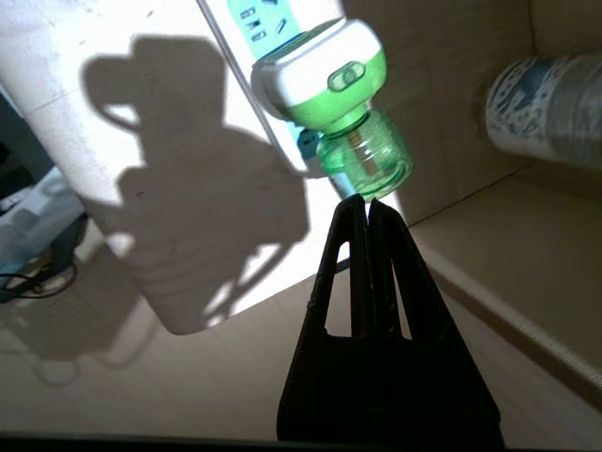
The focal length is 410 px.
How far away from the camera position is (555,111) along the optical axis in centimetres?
24.4

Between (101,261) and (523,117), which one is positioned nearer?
(523,117)

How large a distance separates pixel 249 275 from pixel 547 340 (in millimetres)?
210

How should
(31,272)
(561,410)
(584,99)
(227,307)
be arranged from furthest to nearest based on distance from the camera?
1. (31,272)
2. (227,307)
3. (584,99)
4. (561,410)

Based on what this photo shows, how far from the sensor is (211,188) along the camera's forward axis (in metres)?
0.293

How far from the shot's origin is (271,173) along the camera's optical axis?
0.301 meters

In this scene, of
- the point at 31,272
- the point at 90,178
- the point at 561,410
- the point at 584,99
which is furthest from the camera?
the point at 31,272

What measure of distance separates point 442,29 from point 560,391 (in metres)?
0.255

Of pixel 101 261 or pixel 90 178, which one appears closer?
pixel 90 178

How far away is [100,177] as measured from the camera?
0.896ft

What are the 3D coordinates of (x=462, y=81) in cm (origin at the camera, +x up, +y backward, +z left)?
(11.6, -31.5, -12.9)

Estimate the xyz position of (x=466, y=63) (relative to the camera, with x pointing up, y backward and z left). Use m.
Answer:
(0.128, -0.311, -0.131)

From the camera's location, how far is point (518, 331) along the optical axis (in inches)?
9.17

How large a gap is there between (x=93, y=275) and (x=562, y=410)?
112.9cm

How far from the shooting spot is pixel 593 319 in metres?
0.214

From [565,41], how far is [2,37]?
0.377 metres

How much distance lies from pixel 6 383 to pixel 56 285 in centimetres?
43.6

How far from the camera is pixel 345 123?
0.644 feet

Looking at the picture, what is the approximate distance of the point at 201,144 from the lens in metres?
0.281

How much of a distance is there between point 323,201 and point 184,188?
104mm

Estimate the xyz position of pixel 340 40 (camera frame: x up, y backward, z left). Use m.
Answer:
(0.081, -0.175, -0.017)

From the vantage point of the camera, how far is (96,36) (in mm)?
247

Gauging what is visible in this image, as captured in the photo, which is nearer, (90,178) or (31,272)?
(90,178)
